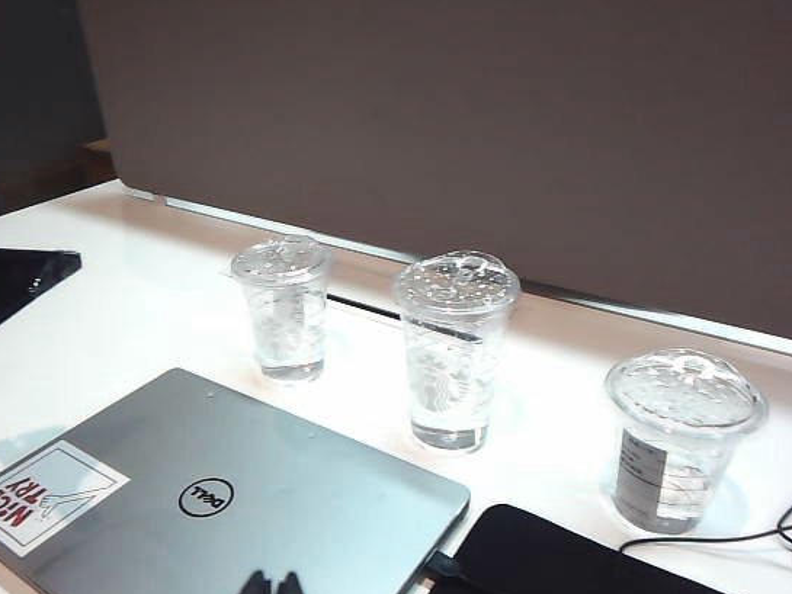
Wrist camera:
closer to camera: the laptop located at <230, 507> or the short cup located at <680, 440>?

the short cup

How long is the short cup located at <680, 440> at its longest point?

roughly 123 mm

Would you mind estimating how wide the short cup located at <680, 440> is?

roughly 87 mm

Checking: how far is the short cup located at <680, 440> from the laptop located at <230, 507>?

roughly 304 mm

